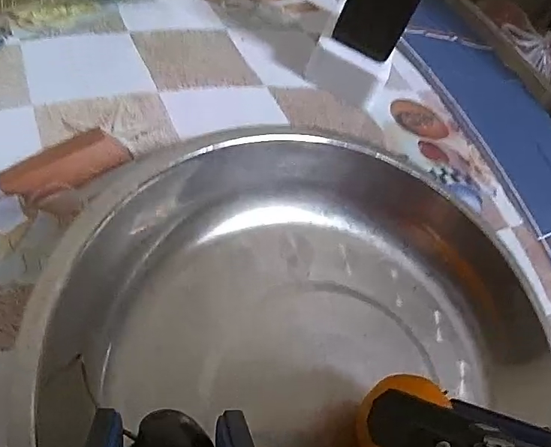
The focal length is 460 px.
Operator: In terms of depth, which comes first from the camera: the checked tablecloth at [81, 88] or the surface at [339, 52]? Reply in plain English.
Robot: The checked tablecloth at [81, 88].
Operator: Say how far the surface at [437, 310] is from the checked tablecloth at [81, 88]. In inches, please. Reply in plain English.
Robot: Estimated: 8 inches.
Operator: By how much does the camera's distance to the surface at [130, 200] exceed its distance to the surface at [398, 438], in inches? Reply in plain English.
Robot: 1 inch, approximately.
